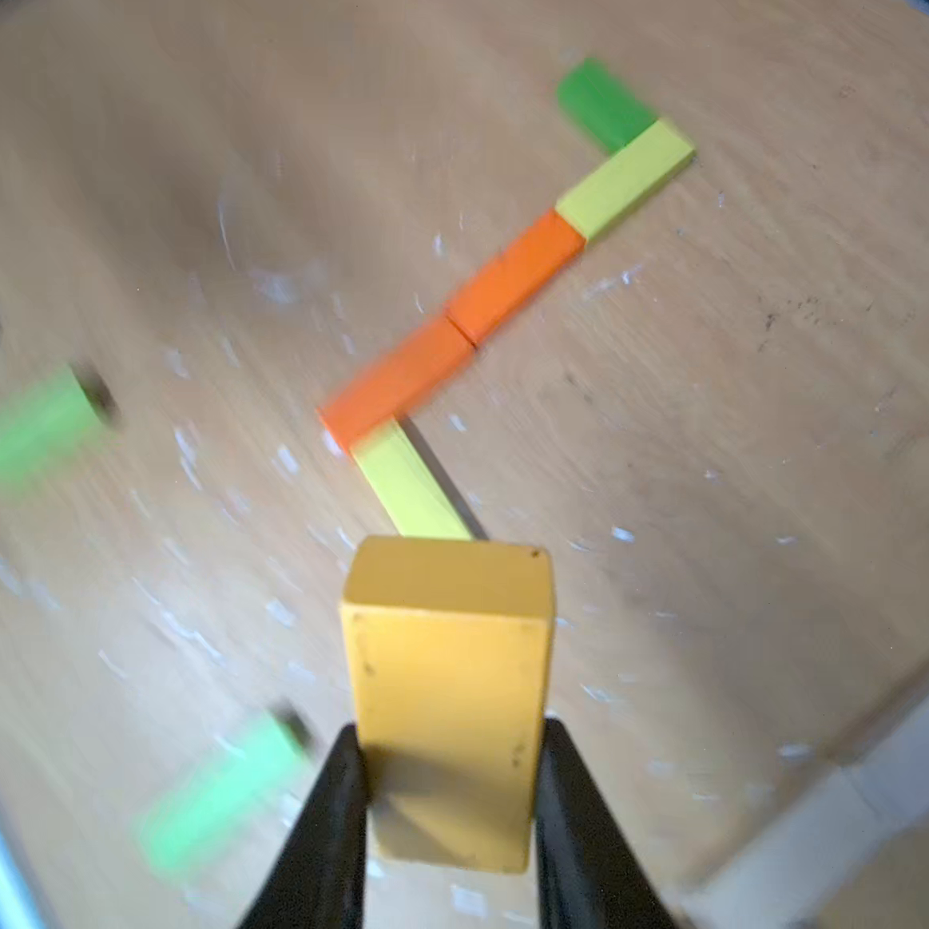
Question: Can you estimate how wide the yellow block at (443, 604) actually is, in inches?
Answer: Best guess: 1.1 in.

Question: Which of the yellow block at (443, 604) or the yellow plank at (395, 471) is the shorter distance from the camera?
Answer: Should be the yellow block.

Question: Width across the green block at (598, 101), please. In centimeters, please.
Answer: The green block at (598, 101): about 3.7 cm.

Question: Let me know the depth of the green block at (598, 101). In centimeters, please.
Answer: It's roughly 33.9 cm from the lens.

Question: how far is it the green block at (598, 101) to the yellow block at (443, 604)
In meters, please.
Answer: About 0.360 m, straight-line.

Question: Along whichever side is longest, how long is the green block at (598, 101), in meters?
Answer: It comes to about 0.061 m.

